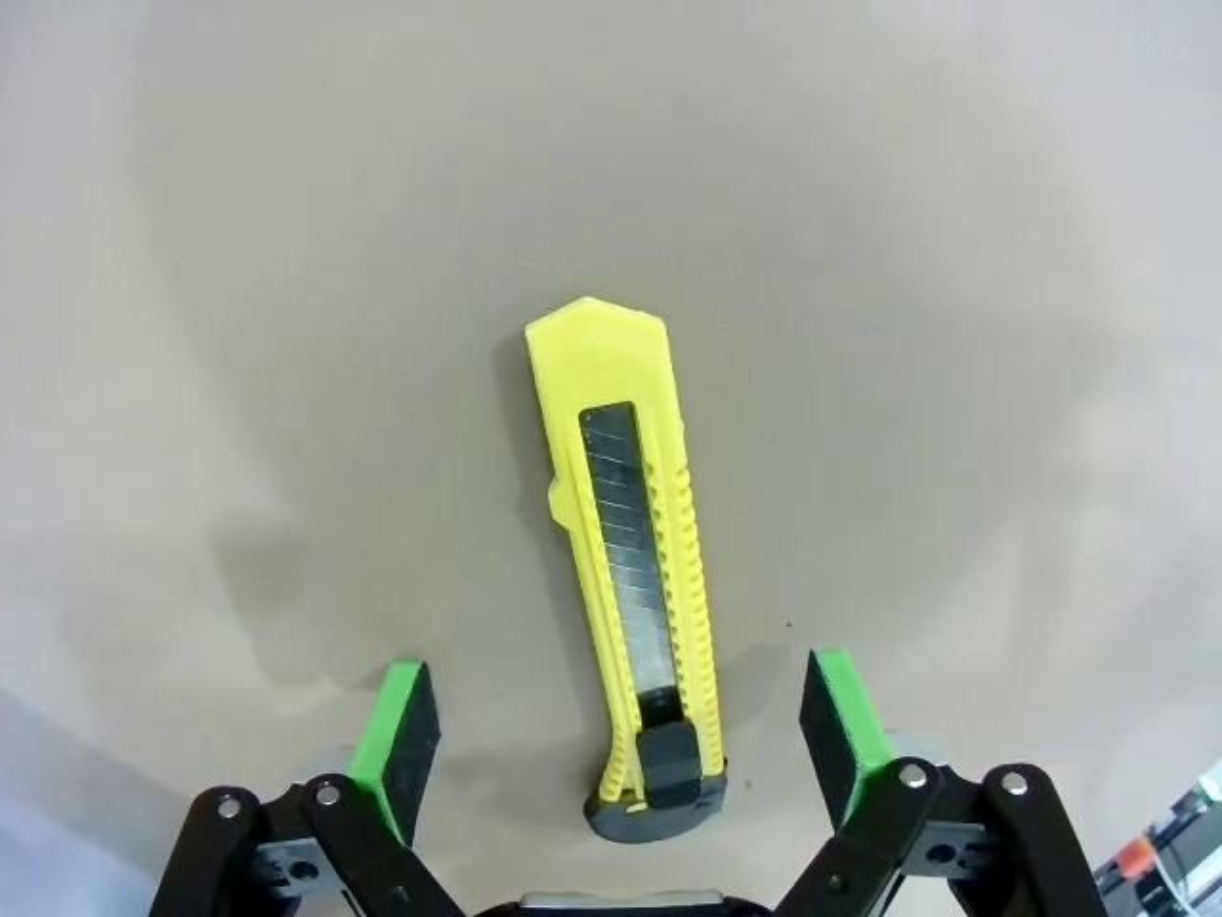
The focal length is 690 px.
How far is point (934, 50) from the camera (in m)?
0.099
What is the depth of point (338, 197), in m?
0.101
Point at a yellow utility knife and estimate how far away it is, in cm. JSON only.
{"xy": [600, 354], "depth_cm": 11.1}
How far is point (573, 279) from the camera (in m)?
0.113
